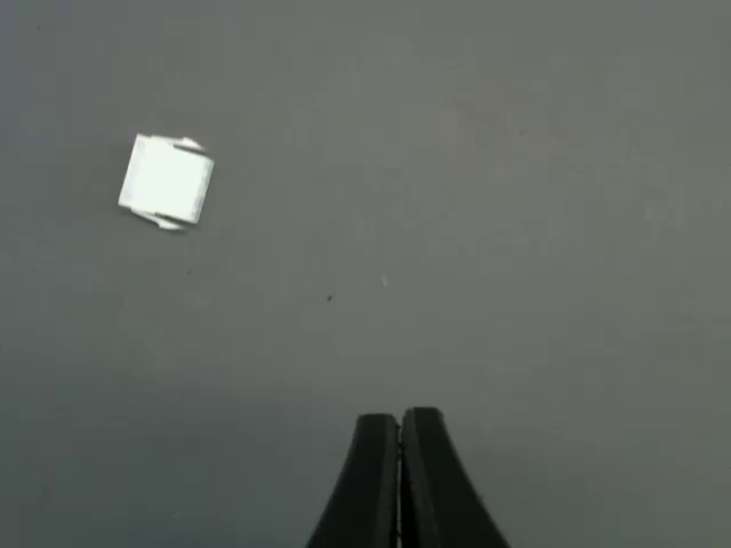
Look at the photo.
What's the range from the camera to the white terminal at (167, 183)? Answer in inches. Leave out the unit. 9.2
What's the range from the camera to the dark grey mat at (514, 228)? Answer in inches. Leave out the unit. 9.5
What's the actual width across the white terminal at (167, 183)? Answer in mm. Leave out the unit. 27
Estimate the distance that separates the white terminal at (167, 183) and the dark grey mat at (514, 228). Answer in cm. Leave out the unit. 12.0
